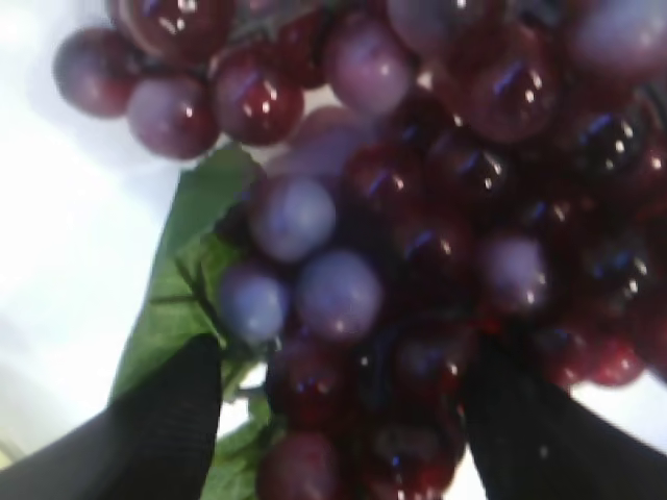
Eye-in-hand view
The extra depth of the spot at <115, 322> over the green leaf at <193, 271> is 36 millimetres.
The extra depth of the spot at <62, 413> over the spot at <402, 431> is 61 millimetres.
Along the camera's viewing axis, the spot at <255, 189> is 104 millimetres out.
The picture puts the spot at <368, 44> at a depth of 94 millimetres.
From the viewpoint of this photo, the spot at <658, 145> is 91 millimetres away.
